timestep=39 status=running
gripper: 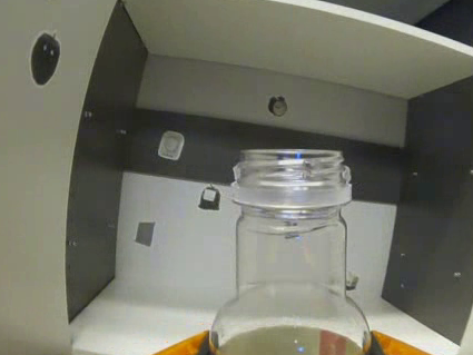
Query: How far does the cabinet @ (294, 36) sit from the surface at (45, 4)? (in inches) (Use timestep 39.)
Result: About 12.9 inches, straight-line.
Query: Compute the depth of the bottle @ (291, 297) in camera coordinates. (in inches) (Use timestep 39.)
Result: 4.3 inches, roughly.
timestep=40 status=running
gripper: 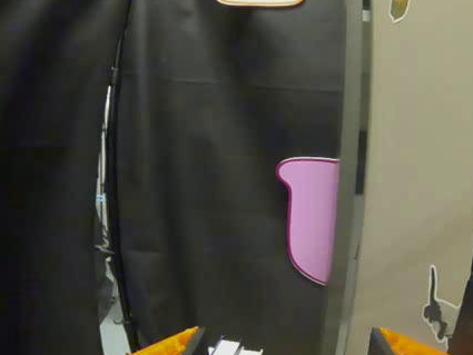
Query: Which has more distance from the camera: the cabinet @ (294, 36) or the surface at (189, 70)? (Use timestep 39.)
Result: The surface at (189, 70) is the more distant one.
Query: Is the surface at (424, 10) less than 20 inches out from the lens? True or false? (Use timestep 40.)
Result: true
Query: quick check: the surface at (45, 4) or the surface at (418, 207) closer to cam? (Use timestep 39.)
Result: That would be the surface at (45, 4).
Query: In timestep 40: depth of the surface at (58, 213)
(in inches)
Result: Close to 23.4 inches.
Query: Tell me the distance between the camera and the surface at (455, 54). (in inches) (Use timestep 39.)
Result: The surface at (455, 54) sits about 14.5 inches away.
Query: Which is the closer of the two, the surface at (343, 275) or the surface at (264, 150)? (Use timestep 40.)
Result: The nearer one is the surface at (343, 275).
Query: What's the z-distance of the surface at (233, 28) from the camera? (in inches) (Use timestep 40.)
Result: Roughly 25.6 inches.
